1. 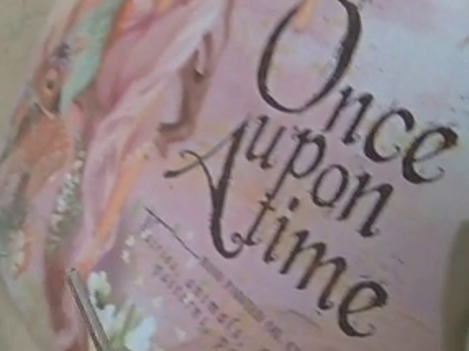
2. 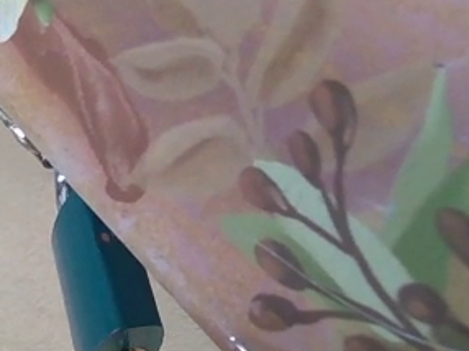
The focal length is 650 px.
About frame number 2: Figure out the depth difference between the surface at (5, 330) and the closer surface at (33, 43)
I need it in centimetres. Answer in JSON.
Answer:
{"result_cm": 10.2}
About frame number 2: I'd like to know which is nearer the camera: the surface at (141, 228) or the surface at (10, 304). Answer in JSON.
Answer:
{"result": "surface at (141, 228)"}
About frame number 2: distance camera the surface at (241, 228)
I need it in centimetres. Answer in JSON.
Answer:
{"result_cm": 6.3}
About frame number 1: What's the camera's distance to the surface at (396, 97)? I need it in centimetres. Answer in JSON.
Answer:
{"result_cm": 12.2}
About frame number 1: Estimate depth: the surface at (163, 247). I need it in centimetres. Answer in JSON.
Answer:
{"result_cm": 15.9}
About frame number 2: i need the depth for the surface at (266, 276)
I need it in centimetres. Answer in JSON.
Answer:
{"result_cm": 6.2}
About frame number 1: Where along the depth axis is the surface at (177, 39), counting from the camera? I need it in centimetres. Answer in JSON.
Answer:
{"result_cm": 17.7}
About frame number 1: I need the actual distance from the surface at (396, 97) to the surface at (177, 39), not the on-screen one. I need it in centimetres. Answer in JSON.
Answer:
{"result_cm": 7.4}
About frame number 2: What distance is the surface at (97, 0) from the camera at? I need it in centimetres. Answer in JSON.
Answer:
{"result_cm": 7.1}
